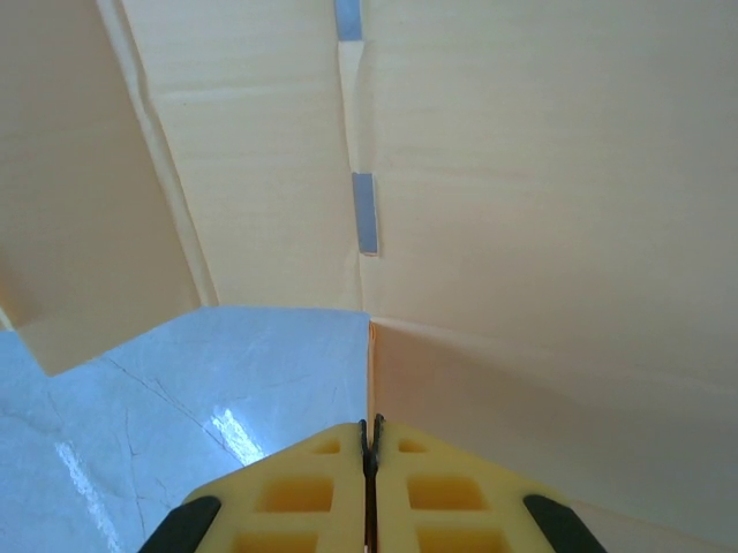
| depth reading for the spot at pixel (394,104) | 8.5cm |
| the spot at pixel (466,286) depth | 10.0cm |
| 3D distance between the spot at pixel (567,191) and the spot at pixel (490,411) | 6.0cm |
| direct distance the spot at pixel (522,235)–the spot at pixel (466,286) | 1.7cm |
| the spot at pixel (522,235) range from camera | 9.0cm |
